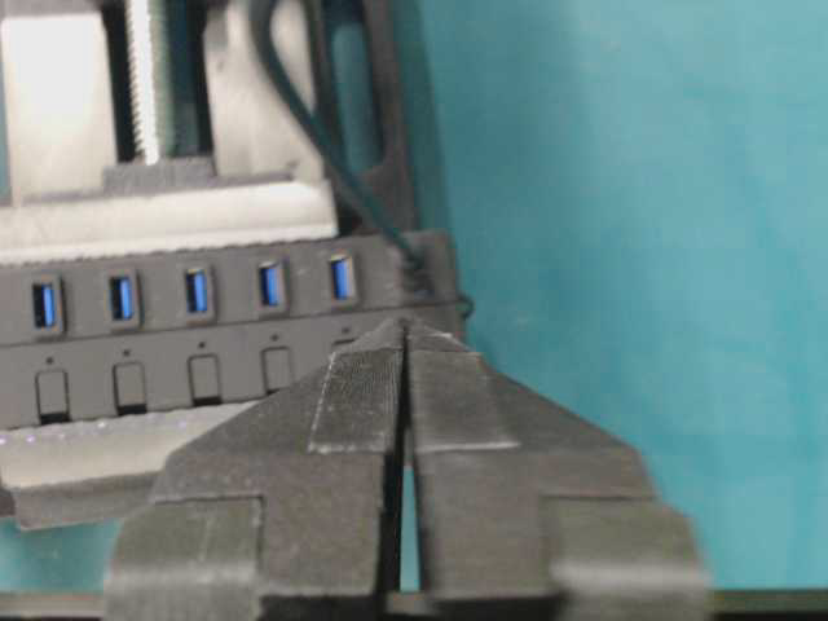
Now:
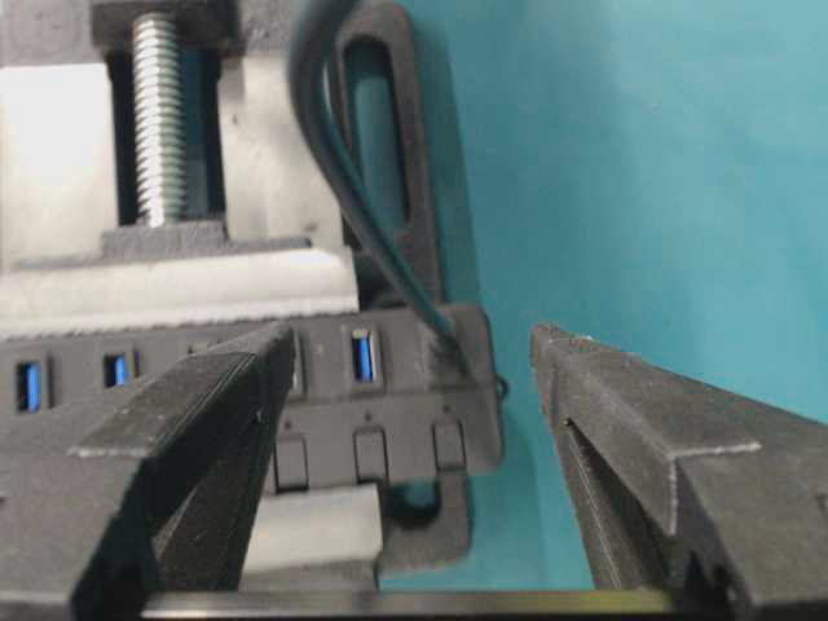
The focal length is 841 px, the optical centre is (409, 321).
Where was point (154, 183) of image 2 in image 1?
[148, 125]
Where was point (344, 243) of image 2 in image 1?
[323, 177]
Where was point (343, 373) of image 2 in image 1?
[323, 291]
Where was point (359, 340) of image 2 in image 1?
[336, 263]
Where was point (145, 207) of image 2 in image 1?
[141, 147]
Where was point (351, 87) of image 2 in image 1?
[328, 36]
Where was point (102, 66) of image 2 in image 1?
[97, 16]
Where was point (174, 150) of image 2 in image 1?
[165, 95]
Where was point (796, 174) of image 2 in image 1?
[742, 110]
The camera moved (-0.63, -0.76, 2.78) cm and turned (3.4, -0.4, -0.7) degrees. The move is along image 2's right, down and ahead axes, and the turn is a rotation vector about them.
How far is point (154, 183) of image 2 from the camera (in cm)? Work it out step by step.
Same point in image 1: (148, 125)
Lens distortion: small
Without the rotation = (148, 125) rotated by (-3.4, 0.4, 0.7) degrees = (160, 174)
Parallax in y = 174 − 183 = -9 px, too small to triangulate
Depth by eye ≈ 23.3 cm
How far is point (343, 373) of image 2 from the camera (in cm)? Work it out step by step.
Same point in image 1: (323, 291)
Lens distortion: small
Without the rotation = (323, 291) rotated by (-3.4, 0.4, 0.7) degrees = (329, 340)
Parallax in y = 340 − 373 = -33 px
Pixels from centre = 340 − 321 = 19 px
Depth = (focal length × move down − pixels from centre × move ahead) ÷ parallax = (841 × (-0.76) − 19 × 2.78) ÷ (-33) = (-639.16 − 52.82) ÷ (-33) = -691.98 ÷ (-33) = 21.0 cm
